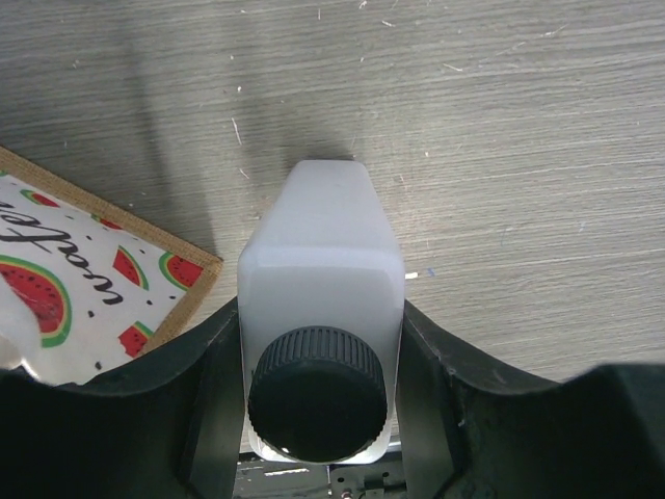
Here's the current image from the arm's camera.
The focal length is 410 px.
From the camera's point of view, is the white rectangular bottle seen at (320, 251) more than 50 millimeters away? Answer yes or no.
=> yes
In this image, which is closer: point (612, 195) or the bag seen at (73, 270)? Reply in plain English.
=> Of point (612, 195) and the bag seen at (73, 270), nearest the camera position is the bag seen at (73, 270).
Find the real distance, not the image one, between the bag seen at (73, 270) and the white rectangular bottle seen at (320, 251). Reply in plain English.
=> From the bag seen at (73, 270) to the white rectangular bottle seen at (320, 251) it is 139 millimeters.
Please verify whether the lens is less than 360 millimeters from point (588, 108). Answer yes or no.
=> yes
